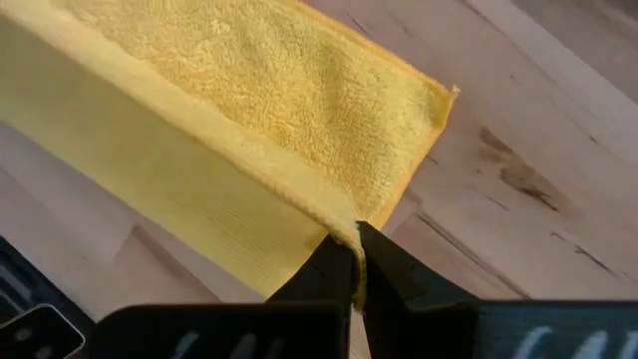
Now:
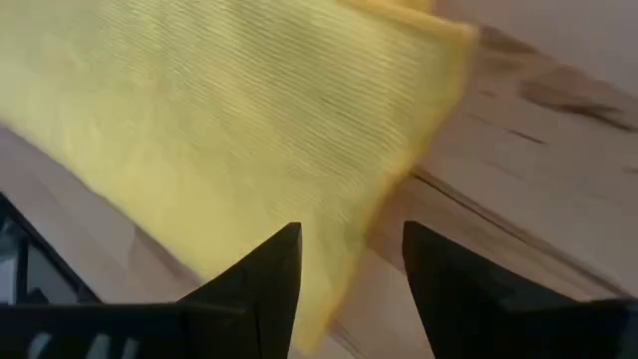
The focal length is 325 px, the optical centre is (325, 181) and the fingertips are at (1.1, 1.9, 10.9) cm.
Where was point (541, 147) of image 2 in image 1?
[506, 211]
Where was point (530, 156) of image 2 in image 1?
[498, 215]
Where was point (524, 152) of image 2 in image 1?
[495, 212]
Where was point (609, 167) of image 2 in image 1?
[541, 229]
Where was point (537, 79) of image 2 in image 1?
[510, 169]
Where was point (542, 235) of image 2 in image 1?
[496, 266]
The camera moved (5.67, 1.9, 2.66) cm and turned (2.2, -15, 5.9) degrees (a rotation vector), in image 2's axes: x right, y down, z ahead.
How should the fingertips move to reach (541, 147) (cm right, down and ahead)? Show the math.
In image 1: (506, 211)
Lens distortion: small
Corrected for the turn = (506, 211) rotated by (-2.2, 15, -5.9) degrees = (645, 204)
Disparity in x = 645 - 541 = 104 px
Pixels from centre = 645 - 325 = 320 px
Depth = (focal length * move right - pixels from centre * move ahead) / disparity = (325 * 5.67 - 320 * 2.66) / 104 = (1842.75 - 851.2) / 104 = 991.55 / 104 = 9.5 cm
Right of the camera = (x - centre x) * depth / focal length = (541 - 325) * 9.5 / 325 = 6.3 cm
Down from the camera = (y - centre y) * depth / focal length = (147 - 181) * 9.5 / 325 = -1.0 cm
From the fingertips = (right, down, depth) - fingertips = (6.3, -1.0, 9.5) - (1.1, 1.9, 10.9) = (5.2, -2.9, -1.4) cm
Between the fingers? no
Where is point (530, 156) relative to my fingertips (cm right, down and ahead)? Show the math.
In image 1: (498, 215)
Lens distortion: small
Corrected for the turn = (498, 215) rotated by (-2.2, 15, -5.9) degrees = (634, 209)
Disparity in x = 634 - 530 = 104 px
Pixels from centre = 634 - 325 = 309 px
Depth = (focal length * move right - pixels from centre * move ahead) / disparity = (325 * 5.67 - 309 * 2.66) / 104 = (1842.75 - 821.94) / 104 = 1020.81 / 104 = 9.8 cm
Right of the camera = (x - centre x) * depth / focal length = (530 - 325) * 9.8 / 325 = 6.2 cm
Down from the camera = (y - centre y) * depth / focal length = (156 - 181) * 9.8 / 325 = -0.8 cm
From the fingertips = (right, down, depth) - fingertips = (6.2, -0.8, 9.8) - (1.1, 1.9, 10.9) = (5.1, -2.7, -1.1) cm
Between the fingers? no
